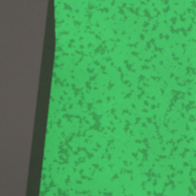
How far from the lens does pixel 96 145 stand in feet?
0.499

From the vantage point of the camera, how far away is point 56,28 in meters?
0.163

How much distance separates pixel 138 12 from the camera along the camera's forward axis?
0.167 meters

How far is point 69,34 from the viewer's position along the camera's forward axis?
0.162 m

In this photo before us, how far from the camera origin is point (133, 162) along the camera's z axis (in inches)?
5.96

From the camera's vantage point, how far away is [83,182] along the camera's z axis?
14.9 cm

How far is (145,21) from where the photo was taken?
0.166m

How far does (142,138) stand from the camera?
0.505 feet
